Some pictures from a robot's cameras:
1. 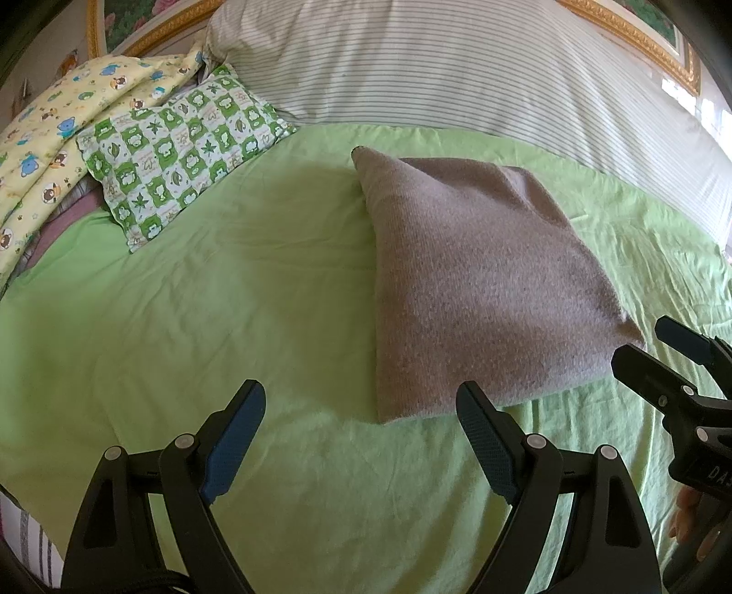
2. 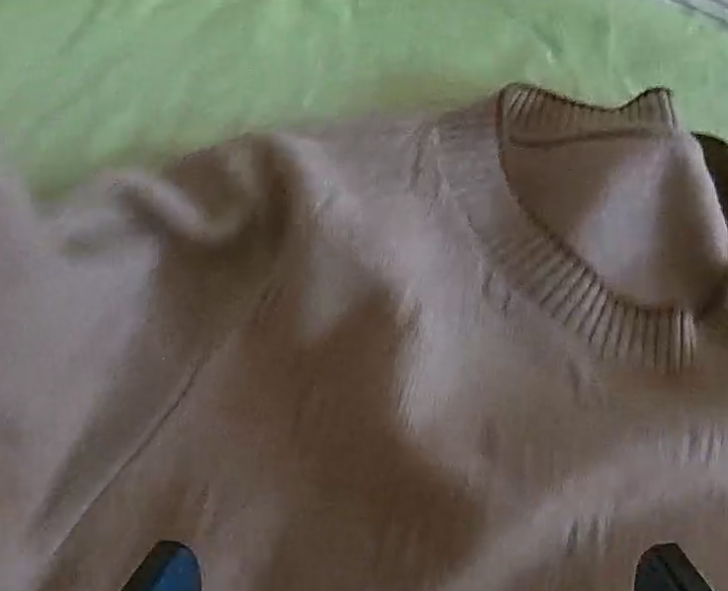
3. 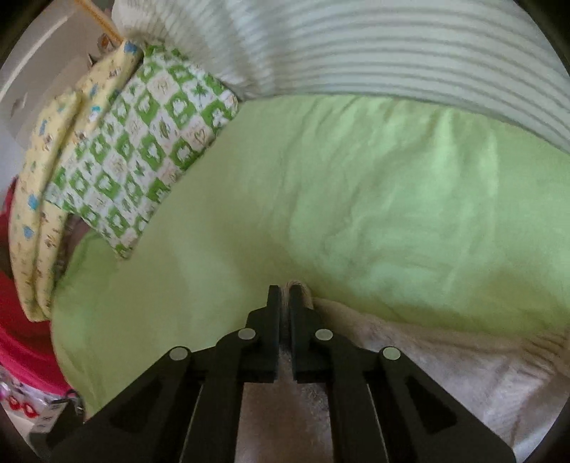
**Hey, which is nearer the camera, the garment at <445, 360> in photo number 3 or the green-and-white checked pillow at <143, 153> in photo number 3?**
That's the garment.

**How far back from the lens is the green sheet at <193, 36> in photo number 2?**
Estimated at 29.4 cm.

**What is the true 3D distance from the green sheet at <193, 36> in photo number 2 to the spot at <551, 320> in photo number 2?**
roughly 22.9 cm

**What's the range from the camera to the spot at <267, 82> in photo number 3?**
Roughly 18.6 cm.

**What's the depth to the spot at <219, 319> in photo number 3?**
I'd say 14.6 cm.

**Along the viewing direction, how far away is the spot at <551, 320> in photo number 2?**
I'd estimate 22.4 cm.

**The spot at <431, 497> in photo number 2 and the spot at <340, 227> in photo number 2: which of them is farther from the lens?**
The spot at <340, 227> in photo number 2.

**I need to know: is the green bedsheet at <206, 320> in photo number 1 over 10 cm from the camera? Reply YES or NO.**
YES

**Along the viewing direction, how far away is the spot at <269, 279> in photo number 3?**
It's roughly 13.3 cm from the lens.

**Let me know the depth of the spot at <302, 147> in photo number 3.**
The camera is 14.6 cm from the spot at <302, 147> in photo number 3.

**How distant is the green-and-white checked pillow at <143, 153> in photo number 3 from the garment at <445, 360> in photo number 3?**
Somewhere around 36.7 cm.

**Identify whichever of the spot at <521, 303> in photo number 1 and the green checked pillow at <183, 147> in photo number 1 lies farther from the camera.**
The green checked pillow at <183, 147> in photo number 1 is further.

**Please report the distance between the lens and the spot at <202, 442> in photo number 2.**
The camera is 19.0 cm from the spot at <202, 442> in photo number 2.

